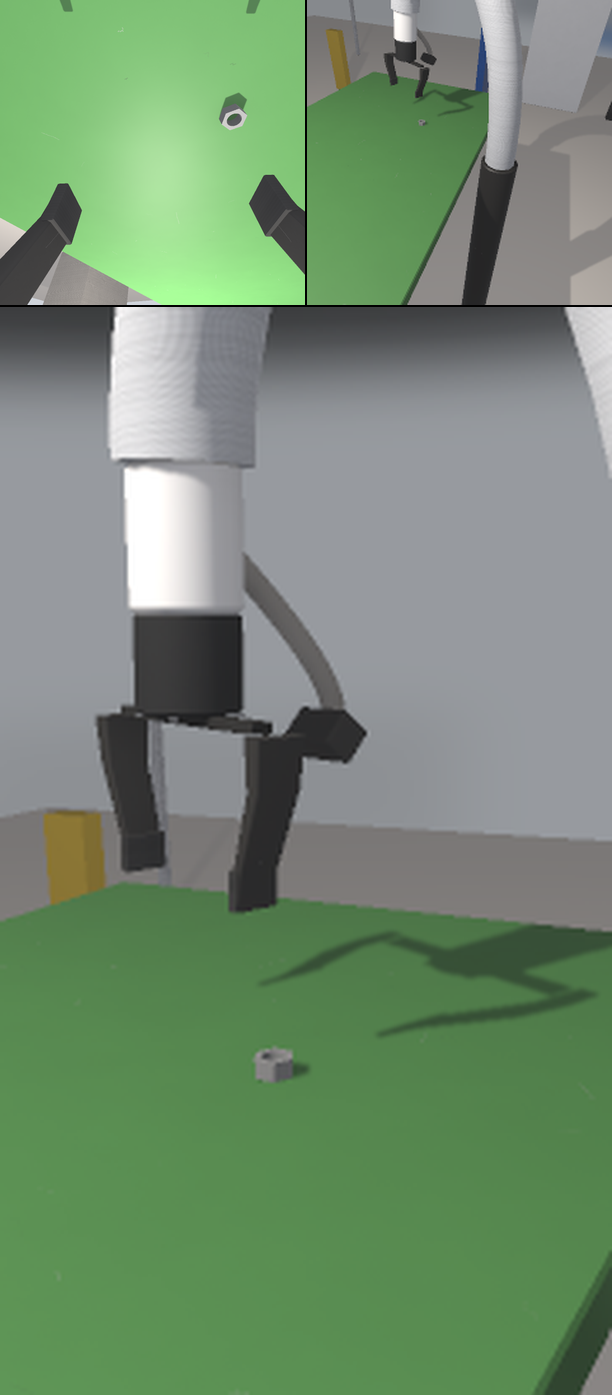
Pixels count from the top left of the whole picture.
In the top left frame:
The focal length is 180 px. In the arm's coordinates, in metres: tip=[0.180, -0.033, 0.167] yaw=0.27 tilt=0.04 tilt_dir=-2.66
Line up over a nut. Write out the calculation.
Nut: at (235, 121)
Going straight down, the gripper lands at: (161, 117)
Offset right in the image ≈ 0.070 m
Offset up in the image ≈ -0.004 m
Image right, in the arm's axes = (cos(yaw), sin(yaw)) = (cos(0.27), sin(0.27)) = (0.964, 0.267)
Image up, in the arm's axes = (-sin(yaw), cos(yaw)) = (-0.267, 0.964)
Move = offset right × image right + offset up × image up = 0.070 × (0.964, 0.267) + (-0.004) × (-0.267, 0.964) = (0.069, 0.015) m
New position = tip + move = (0.180, -0.033) + (0.069, 0.015) = (0.249, -0.018) m
Length of the move = √(0.069² + 0.015²) = 0.071 m
Lined up before moving (within 0.02 m)? 0.071 ≥ 0.02, so no
